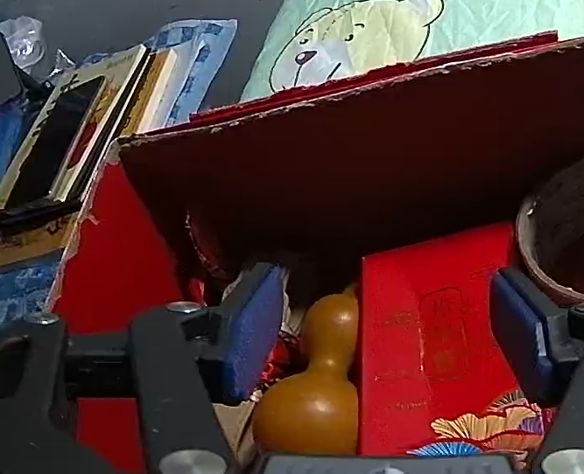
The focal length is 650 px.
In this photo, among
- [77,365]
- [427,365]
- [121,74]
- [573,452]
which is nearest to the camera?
[573,452]

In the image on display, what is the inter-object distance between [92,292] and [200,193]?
8.2cm

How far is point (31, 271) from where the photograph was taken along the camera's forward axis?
1.800 feet

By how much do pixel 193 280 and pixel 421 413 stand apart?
0.16 meters

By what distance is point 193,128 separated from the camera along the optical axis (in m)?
0.32

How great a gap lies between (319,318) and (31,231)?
365 mm

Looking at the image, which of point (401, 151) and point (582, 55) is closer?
point (582, 55)

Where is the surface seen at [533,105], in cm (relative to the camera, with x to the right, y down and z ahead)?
(10.3, -5.5, 26.0)

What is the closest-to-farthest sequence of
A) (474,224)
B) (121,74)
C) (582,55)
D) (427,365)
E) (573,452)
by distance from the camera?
(573,452) → (582,55) → (427,365) → (474,224) → (121,74)

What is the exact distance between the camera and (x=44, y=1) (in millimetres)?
798

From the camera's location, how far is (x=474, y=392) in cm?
25.8

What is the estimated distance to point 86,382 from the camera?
9.4 cm

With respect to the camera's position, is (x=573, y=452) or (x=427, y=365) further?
(x=427, y=365)

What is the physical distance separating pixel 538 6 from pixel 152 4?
0.50 meters

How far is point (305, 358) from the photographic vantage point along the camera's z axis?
1.133 ft

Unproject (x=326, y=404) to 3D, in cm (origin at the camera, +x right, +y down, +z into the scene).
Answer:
(1.3, 7.4, 28.0)

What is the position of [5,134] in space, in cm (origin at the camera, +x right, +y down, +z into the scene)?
(-33.9, -10.6, 70.9)

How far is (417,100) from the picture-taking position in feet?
0.89

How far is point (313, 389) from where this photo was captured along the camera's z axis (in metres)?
0.29

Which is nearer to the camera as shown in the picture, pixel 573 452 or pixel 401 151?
pixel 573 452

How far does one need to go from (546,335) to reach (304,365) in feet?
0.85

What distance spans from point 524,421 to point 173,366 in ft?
0.64

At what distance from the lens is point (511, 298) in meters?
0.11
